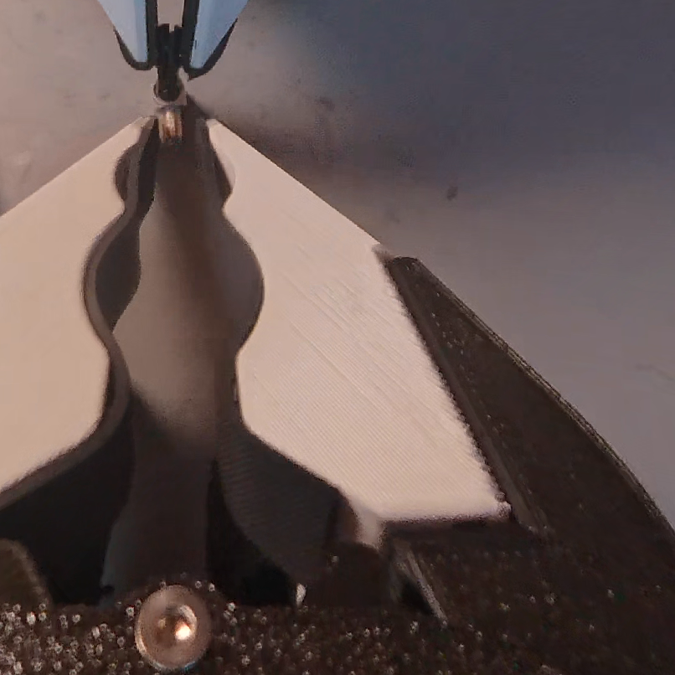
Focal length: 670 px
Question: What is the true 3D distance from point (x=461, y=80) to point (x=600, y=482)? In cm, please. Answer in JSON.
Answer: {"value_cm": 11.0}

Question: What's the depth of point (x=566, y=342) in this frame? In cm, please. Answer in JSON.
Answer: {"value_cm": 16.2}

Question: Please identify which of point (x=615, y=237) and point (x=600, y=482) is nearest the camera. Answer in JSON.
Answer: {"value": "point (x=600, y=482)"}

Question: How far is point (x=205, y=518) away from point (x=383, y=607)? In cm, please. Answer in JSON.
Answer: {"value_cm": 8.7}

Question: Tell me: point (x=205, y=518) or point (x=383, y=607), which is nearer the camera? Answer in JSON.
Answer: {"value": "point (x=383, y=607)"}

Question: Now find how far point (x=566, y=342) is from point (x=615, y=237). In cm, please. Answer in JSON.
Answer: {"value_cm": 2.7}

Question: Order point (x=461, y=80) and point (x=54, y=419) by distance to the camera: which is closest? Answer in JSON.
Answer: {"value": "point (x=54, y=419)"}

